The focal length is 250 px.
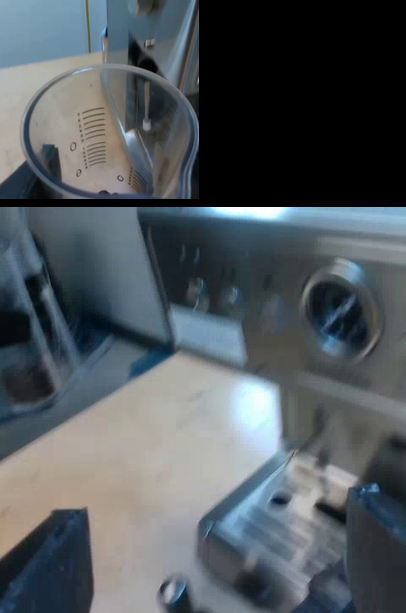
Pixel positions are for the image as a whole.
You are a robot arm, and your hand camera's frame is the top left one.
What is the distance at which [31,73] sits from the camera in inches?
23.82

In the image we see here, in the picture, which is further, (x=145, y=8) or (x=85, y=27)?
(x=85, y=27)

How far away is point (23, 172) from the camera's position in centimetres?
8.9

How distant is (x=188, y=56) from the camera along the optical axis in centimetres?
18.3

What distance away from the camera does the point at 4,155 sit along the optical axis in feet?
1.452

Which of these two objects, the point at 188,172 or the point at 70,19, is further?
the point at 70,19

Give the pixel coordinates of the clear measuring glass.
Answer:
(99, 137)

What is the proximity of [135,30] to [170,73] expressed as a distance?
88 millimetres

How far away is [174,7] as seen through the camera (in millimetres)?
186

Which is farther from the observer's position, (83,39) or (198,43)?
(83,39)

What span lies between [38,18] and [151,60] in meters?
0.867

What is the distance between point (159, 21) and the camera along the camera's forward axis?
21.5 centimetres

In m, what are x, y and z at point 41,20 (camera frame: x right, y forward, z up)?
(-0.232, 1.021, 0.316)

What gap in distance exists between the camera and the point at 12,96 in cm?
55.1

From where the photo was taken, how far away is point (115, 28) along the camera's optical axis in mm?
364

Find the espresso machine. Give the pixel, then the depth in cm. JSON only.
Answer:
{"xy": [157, 45], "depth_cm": 22.7}

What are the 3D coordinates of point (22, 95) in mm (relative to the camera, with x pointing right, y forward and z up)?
(-167, 551, 9)

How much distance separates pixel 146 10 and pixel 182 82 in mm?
75

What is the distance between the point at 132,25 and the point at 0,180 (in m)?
0.319
